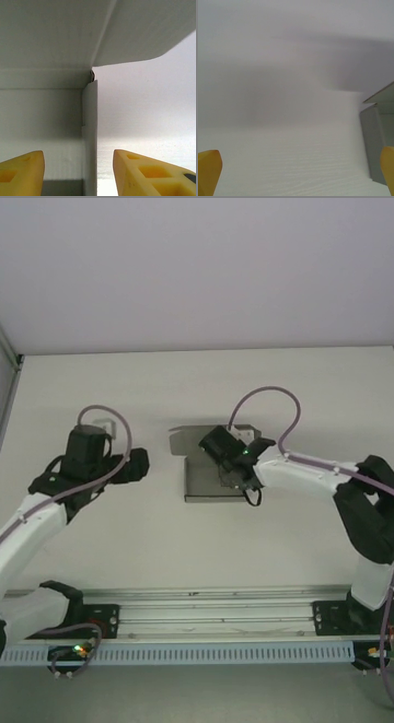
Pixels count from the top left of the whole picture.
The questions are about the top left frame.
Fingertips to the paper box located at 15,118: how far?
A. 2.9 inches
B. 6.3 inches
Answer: A
